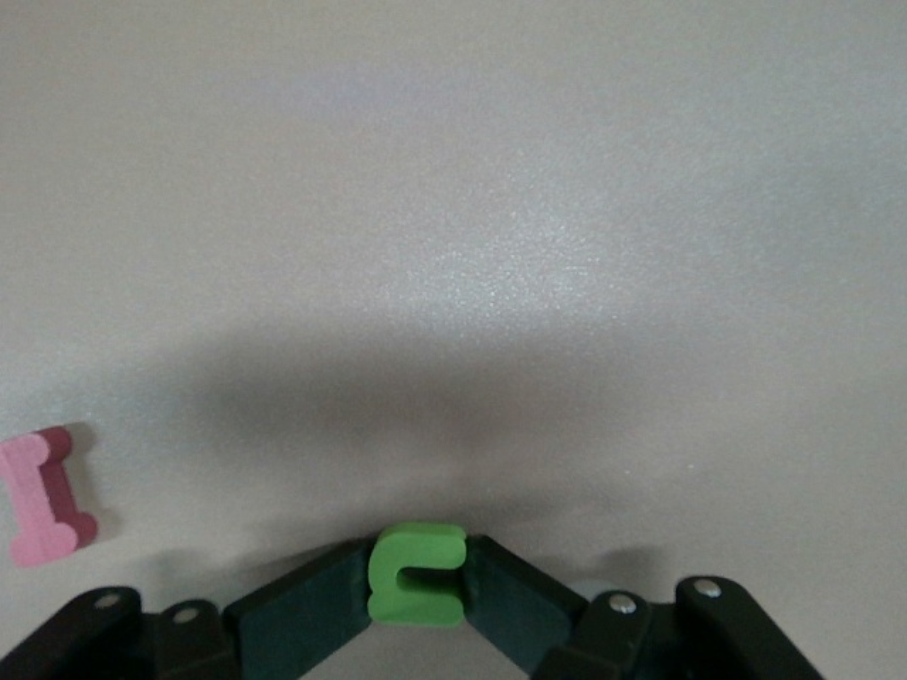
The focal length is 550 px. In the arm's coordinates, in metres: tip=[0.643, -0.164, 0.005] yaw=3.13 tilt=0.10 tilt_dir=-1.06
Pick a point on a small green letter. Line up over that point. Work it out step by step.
Small green letter: pixel (387, 577)
Going straight down, the gripper lands at: (421, 541)
Offset right in the picture ≈ -0.006 m
Offset up in the picture ≈ 0.001 m
Picture right, in the arm's axes = (cos(yaw), sin(yaw)) = (cos(3.13), sin(3.13)) = (-1.000, 0.012)
Picture up, in the arm's axes = (-sin(yaw), cos(yaw)) = (-0.012, -1.000)
Move = offset right × picture right + offset up × picture up = -0.006 × (-1.000, 0.012) + 0.001 × (-0.012, -1.000) = (0.006, -0.001) m
Target = tip + move = (0.643, -0.164) + (0.006, -0.001) = (0.649, -0.165) m
Length of the move = √(0.006² + (-0.001)²) = 0.006 m
Lined up before moving (within 0.02 m)? 0.006 < 0.02, so yes
